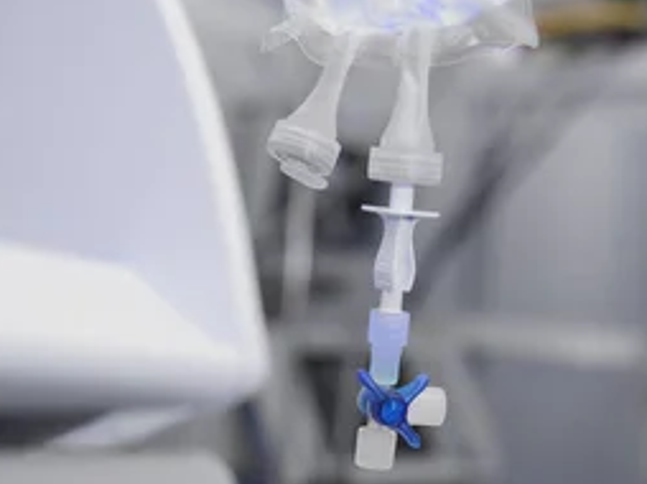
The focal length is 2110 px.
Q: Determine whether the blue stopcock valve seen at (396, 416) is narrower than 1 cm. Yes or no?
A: no
